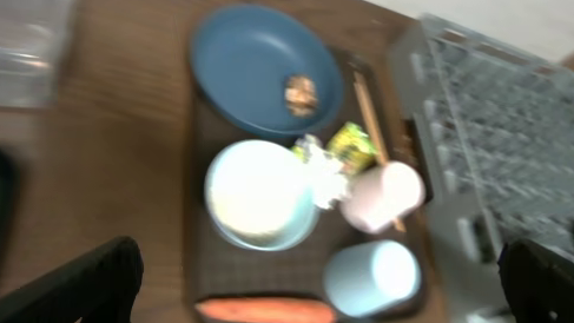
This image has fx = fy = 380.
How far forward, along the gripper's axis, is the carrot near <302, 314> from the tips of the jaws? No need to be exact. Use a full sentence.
The gripper's remaining advance to be level with the carrot near <302, 314> is 18 cm.

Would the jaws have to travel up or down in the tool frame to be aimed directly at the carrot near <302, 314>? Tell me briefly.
Go down.

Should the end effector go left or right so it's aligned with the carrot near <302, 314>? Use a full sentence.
Horizontally, the carrot near <302, 314> is offset from the gripper to the left.

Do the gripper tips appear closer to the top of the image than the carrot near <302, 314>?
Yes.

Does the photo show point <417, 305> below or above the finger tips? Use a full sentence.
In the photo, point <417, 305> is below the finger tips.

